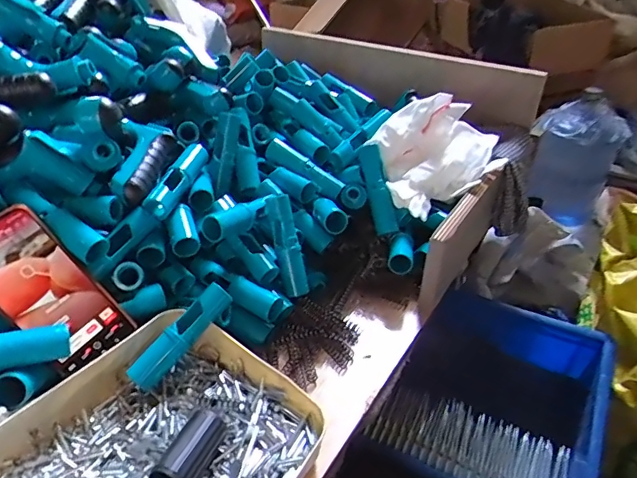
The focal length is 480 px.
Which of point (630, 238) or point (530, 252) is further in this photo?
point (530, 252)

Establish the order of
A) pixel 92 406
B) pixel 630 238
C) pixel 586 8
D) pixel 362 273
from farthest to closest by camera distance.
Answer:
pixel 586 8
pixel 630 238
pixel 362 273
pixel 92 406

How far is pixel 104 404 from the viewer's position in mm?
453

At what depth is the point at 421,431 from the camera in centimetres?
70.9

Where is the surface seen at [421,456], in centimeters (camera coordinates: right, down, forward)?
(14.7, 31.0, 68.4)

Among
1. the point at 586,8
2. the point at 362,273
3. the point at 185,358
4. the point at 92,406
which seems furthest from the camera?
the point at 586,8

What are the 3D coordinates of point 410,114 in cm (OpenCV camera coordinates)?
(12.9, -17.4, 66.9)

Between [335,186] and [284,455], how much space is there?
35.0cm

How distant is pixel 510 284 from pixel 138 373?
2.975 ft

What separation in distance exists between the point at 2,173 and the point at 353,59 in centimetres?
65.3

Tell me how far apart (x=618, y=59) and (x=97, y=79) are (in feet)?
6.80

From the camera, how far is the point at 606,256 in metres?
0.74

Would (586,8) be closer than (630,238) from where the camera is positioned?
No

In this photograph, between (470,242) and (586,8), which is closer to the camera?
(470,242)

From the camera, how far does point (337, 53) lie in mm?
947

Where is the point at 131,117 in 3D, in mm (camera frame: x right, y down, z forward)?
(-237, -153, 606)

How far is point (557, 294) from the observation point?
0.98 m

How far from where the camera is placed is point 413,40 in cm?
243.2

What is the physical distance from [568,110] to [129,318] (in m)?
1.55

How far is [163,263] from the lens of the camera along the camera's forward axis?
0.54m

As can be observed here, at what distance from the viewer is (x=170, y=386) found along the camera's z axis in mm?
472

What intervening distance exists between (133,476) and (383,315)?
1.102ft

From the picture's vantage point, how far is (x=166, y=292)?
521mm
